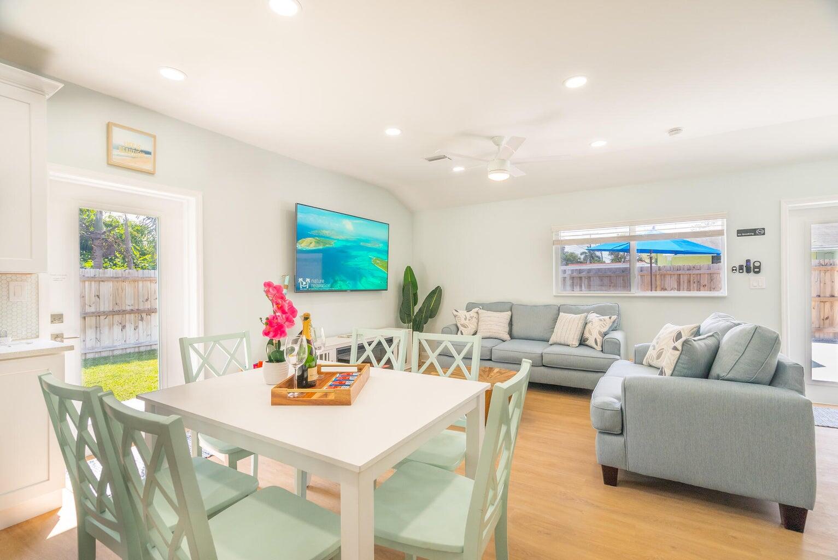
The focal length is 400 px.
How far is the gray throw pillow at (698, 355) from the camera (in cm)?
222.5
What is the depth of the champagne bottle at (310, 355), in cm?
167.3
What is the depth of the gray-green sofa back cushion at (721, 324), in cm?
283.3
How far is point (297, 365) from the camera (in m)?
1.594
